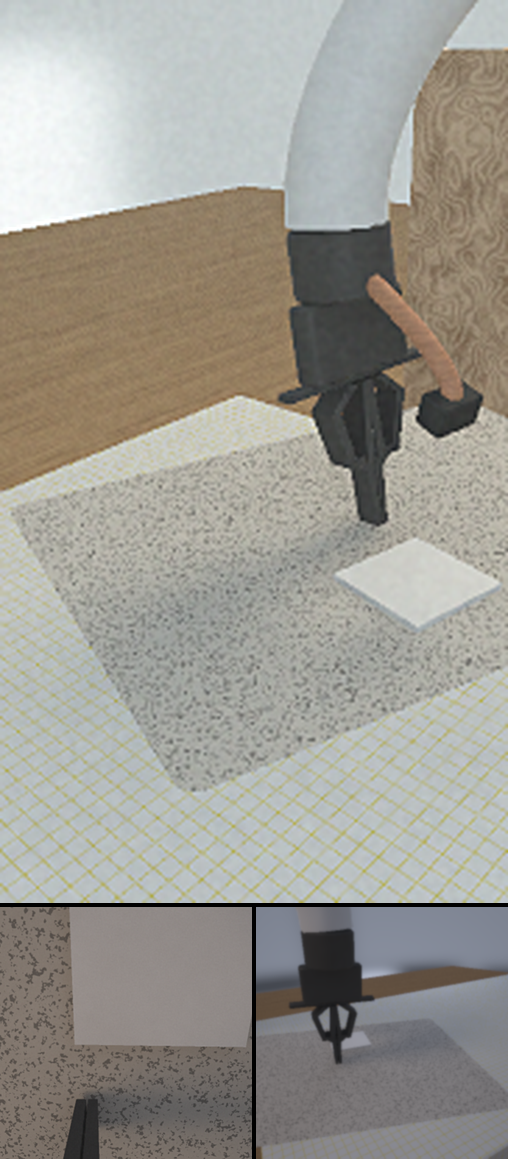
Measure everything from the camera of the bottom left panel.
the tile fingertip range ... 0.090m
